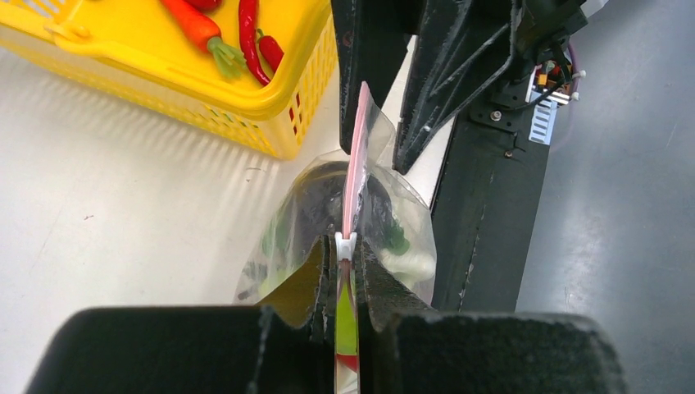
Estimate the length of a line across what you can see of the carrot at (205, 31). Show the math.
True size: about 4.0 cm
Edges: (193, 44), (215, 22)
Size in the image = sqrt((215 - 193)^2 + (44 - 22)^2) = 31 px
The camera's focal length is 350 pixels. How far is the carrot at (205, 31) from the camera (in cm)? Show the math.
Depth = focal length * true size / size in the image = 350 * 4.0 / 31 = 45.2 cm
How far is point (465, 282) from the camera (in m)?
0.448
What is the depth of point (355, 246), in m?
0.125
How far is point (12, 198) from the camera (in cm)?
44.9
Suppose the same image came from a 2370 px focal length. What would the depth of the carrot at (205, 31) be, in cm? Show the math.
Depth = focal length * true size / size in the image = 2370 * 4.0 / 31 = 305.8 cm
